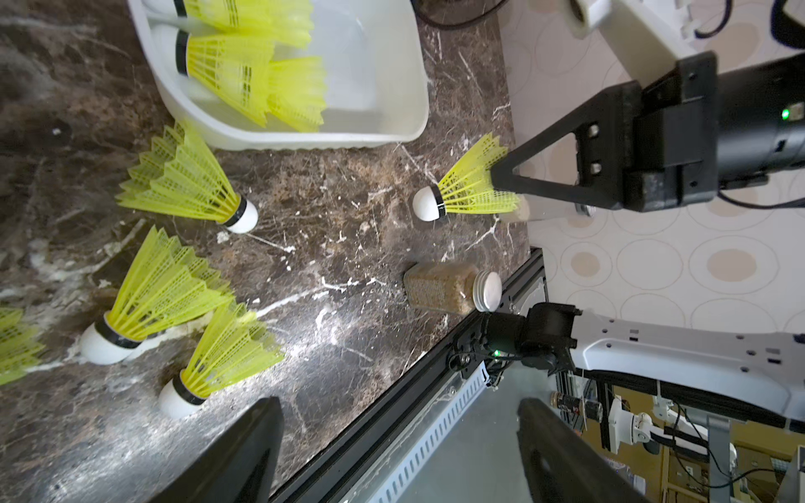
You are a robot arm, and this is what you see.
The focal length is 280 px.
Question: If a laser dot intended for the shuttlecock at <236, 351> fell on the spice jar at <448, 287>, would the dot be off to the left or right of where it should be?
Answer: Right

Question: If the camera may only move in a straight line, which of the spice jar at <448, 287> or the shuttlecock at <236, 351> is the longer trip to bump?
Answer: The spice jar

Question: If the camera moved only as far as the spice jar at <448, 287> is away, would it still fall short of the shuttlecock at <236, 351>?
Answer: No

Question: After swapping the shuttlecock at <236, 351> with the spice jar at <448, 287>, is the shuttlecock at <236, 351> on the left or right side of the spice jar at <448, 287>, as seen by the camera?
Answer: Right

